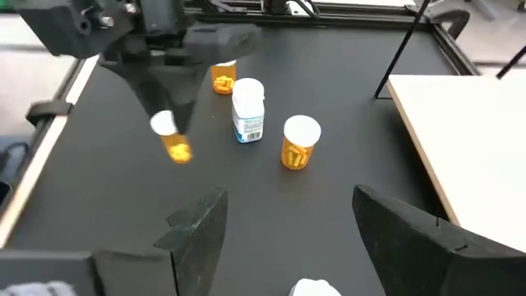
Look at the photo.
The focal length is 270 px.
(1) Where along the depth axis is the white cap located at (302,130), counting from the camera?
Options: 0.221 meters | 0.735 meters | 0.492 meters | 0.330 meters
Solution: 0.330 meters
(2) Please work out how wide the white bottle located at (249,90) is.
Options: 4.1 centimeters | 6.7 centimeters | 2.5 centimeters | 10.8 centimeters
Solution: 4.1 centimeters
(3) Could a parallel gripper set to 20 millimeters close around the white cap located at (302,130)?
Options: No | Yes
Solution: No
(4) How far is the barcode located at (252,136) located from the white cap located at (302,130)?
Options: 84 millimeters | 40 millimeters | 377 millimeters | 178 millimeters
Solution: 84 millimeters
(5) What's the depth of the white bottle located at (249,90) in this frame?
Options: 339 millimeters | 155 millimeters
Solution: 339 millimeters
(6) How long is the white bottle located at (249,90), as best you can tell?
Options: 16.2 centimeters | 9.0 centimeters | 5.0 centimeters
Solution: 9.0 centimeters
